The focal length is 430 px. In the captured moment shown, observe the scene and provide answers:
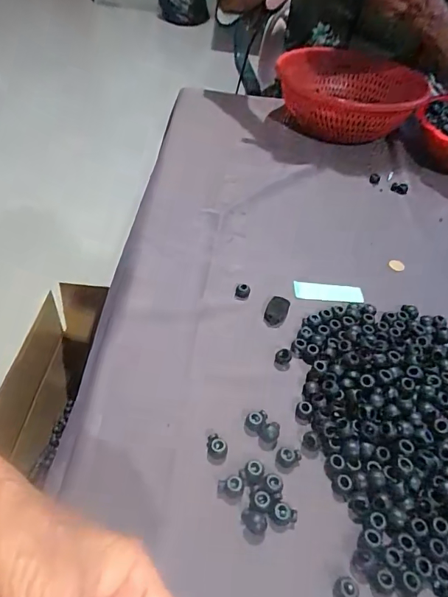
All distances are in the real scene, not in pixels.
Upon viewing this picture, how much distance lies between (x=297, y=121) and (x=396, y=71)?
0.226 m

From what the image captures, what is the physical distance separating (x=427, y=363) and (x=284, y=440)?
15.9cm

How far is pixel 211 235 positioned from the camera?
1.795 ft

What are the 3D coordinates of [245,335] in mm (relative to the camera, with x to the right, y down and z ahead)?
(22, 38, 434)

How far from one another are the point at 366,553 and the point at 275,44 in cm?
107.4

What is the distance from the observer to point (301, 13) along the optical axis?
0.774m

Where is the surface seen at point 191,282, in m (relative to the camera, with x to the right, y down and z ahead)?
(-0.037, -0.018, 0.485)

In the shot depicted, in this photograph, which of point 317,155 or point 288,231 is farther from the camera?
point 317,155

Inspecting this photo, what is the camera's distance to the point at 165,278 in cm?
48.7

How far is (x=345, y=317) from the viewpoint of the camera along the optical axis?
0.450 meters

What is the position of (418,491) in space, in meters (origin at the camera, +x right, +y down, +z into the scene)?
(0.151, 0.149, 0.329)

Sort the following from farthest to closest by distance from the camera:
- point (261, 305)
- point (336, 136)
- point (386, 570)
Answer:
point (336, 136) > point (261, 305) > point (386, 570)

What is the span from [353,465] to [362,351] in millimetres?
110

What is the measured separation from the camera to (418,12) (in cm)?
61.8

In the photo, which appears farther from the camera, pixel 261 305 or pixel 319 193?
pixel 319 193

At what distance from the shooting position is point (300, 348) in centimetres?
42.2

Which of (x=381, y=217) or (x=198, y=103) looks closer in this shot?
(x=381, y=217)

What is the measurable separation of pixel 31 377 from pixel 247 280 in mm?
479

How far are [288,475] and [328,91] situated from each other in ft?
2.625

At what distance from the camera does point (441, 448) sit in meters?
0.348

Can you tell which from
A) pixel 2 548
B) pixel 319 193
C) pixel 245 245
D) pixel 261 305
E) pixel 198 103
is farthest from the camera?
pixel 198 103

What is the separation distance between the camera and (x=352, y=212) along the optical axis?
58.3 cm

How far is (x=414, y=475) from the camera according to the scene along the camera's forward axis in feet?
1.105
